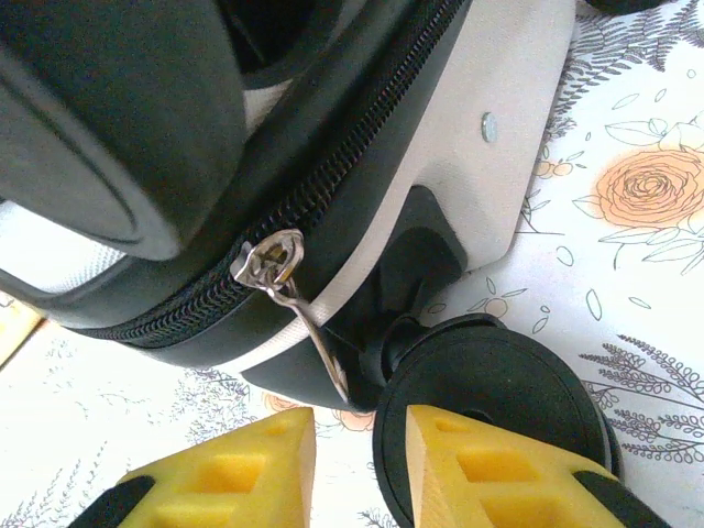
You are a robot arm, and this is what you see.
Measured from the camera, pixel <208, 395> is 23.0 centimetres away.
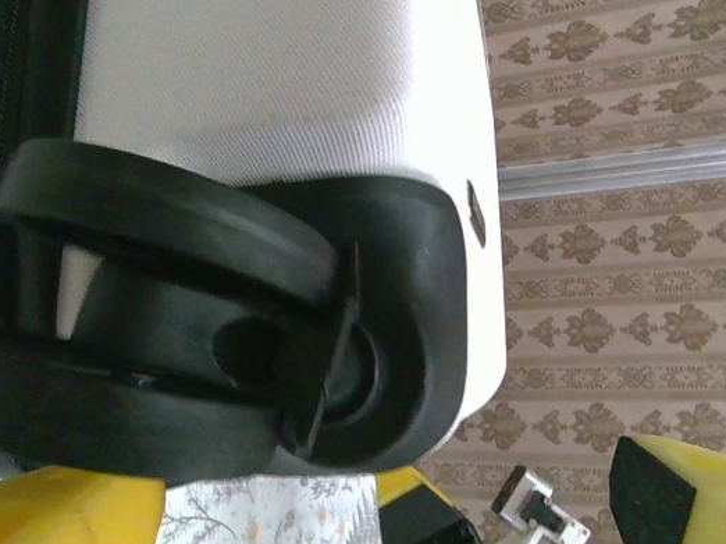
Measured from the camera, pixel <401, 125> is 12.8 centimetres away.
